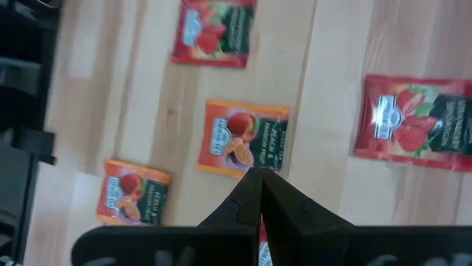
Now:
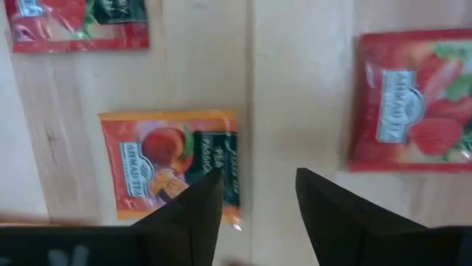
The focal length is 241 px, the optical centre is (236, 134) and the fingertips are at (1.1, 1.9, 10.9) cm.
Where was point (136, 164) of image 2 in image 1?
[221, 132]
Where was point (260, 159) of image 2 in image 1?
[299, 140]
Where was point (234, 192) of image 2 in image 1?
[279, 159]
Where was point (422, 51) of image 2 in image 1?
[401, 88]
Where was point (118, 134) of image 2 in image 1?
[215, 113]
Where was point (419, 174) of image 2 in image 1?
[400, 163]
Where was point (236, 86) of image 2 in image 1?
[291, 95]
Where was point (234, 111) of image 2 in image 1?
[288, 109]
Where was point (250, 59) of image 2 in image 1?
[301, 82]
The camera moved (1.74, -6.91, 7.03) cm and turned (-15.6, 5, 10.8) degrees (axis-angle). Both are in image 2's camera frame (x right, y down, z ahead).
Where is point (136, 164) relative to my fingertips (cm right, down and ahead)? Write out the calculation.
In image 1: (221, 132)
Lens distortion: small
Without the rotation = (221, 132) rotated by (15.6, -5, -10.8) degrees = (192, 70)
Parallax in y = 70 - 164 = -94 px
Pixels from centre = 70 - 134 = -64 px
Depth = (focal length × move down - pixels from centre × move ahead) / parallax = (241 × (-6.91) - (-64) × 7.03) / (-94) = (-1665.31 - (-449.92)) / (-94) = -1215.39 / (-94) = 12.9 cm
Right of the camera = (x - centre x) × depth / focal length = (136 - 236) × 12.9 / 241 = -5.4 cm
Down from the camera = (y - centre y) × depth / focal length = (164 - 134) × 12.9 / 241 = 1.6 cm
Offset = (right, down, depth) - fingertips = (-5.4, 1.6, 12.9) - (1.1, 1.9, 10.9) = (-6.5, -0.3, 2.0) cm
If I closed now, would that point be between the fingertips? no
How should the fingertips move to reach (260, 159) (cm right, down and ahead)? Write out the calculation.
In image 1: (299, 140)
Lens distortion: small
Without the rotation = (299, 140) rotated by (15.6, -5, -10.8) degrees = (273, 64)
Parallax in y = 64 - 159 = -95 px
Pixels from centre = 64 - 134 = -70 px
Depth = (focal length × move down - pixels from centre × move ahead) / parallax = (241 × (-6.91) - (-70) × 7.03) / (-95) = (-1665.31 - (-492.1)) / (-95) = -1173.21 / (-95) = 12.3 cm
Right of the camera = (x - centre x) × depth / focal length = (260 - 236) × 12.3 / 241 = 1.2 cm
Down from the camera = (y - centre y) × depth / focal length = (159 - 134) × 12.3 / 241 = 1.3 cm
Offset = (right, down, depth) - fingertips = (1.2, 1.3, 12.3) - (1.1, 1.9, 10.9) = (0.1, -0.6, 1.4) cm
If I closed now, would that point be between the fingertips? no
